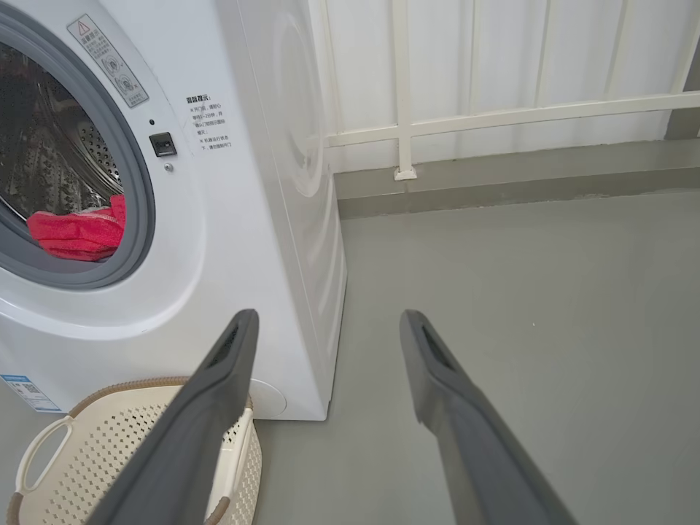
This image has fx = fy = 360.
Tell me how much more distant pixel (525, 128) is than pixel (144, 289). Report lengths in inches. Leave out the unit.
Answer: 34.7
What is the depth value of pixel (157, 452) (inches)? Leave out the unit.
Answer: 2.3
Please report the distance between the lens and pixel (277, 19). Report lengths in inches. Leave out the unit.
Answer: 17.5
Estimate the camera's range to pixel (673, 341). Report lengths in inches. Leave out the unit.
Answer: 26.7
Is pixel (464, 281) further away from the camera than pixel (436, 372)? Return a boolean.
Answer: True
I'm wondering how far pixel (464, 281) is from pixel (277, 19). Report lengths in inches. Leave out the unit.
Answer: 26.9
